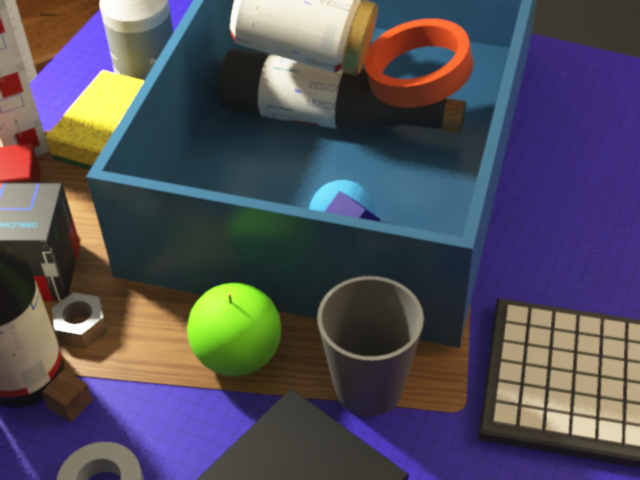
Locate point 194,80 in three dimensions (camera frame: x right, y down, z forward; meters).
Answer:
(-0.117, -0.149, 0.961)

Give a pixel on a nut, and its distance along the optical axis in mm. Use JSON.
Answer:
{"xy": [74, 311], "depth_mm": 846}

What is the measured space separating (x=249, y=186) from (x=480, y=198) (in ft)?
0.848

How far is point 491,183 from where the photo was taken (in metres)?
0.824

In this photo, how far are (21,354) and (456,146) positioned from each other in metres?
0.448

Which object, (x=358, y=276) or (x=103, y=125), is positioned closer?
(x=358, y=276)

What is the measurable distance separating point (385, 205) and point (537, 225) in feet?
0.445

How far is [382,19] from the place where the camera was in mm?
1092

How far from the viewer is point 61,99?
41.07 inches

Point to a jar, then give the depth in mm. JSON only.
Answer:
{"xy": [308, 30], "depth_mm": 879}

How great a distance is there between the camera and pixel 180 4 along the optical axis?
114.8 centimetres

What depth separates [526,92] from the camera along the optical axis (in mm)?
1033

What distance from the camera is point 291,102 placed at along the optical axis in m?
0.965

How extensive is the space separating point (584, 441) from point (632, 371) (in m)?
0.074

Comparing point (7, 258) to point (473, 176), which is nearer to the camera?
point (7, 258)

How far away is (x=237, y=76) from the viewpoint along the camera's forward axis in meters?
0.972

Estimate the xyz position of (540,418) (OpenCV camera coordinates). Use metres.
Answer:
(0.163, 0.132, 0.759)

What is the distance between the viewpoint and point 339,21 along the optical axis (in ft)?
2.871

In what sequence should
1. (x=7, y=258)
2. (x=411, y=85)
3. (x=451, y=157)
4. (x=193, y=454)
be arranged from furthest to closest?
1. (x=451, y=157)
2. (x=411, y=85)
3. (x=193, y=454)
4. (x=7, y=258)
